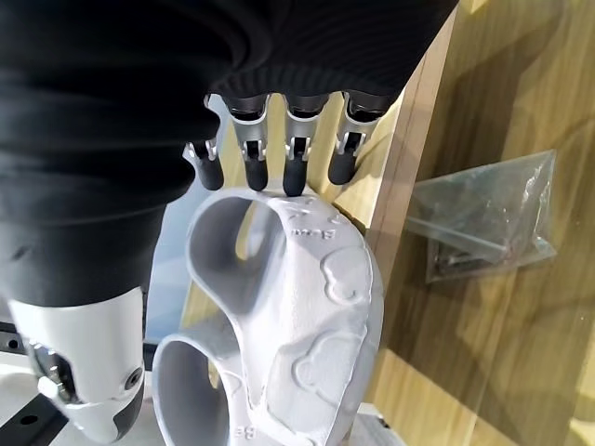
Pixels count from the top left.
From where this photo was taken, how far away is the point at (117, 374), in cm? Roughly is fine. 8 cm
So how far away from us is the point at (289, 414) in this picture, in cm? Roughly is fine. 10 cm
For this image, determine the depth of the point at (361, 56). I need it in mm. 64 mm
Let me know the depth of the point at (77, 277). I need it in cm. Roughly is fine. 6 cm
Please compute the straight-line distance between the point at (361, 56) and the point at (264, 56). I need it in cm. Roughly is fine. 2 cm
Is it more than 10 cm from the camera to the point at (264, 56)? no
